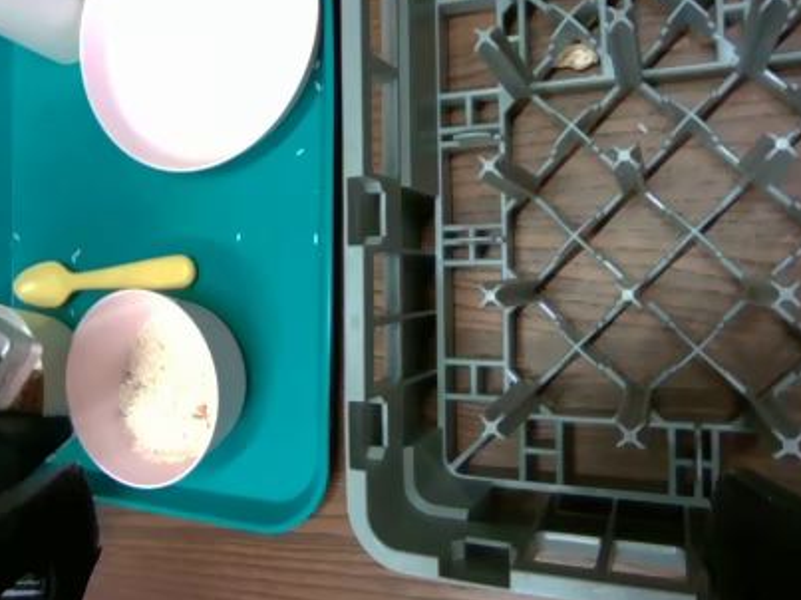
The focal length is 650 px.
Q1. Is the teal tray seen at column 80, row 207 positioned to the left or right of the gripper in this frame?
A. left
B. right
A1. A.

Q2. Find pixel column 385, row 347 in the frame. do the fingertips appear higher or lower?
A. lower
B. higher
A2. A.

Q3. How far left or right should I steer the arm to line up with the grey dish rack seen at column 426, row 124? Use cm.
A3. 1.2 centimeters to the right

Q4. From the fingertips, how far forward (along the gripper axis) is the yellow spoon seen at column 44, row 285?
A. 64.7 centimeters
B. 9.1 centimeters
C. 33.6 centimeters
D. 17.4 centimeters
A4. C.

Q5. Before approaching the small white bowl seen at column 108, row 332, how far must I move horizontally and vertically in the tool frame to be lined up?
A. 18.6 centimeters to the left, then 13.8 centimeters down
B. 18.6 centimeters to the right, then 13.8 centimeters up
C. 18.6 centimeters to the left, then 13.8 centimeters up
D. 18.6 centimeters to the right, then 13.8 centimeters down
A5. A.

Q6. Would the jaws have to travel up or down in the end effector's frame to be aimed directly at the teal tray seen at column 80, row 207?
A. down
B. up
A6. A.

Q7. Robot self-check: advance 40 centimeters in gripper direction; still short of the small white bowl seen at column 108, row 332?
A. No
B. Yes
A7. A.

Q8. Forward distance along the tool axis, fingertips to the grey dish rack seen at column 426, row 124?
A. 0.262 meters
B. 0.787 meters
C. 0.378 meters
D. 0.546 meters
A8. A.

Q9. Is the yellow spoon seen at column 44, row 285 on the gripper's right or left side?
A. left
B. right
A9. A.

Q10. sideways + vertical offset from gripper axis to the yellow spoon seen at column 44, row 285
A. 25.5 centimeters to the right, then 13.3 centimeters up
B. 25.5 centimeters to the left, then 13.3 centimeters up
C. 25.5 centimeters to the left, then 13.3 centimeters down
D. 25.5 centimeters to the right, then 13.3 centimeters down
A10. C.

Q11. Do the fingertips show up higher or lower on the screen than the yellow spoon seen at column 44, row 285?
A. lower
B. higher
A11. A.

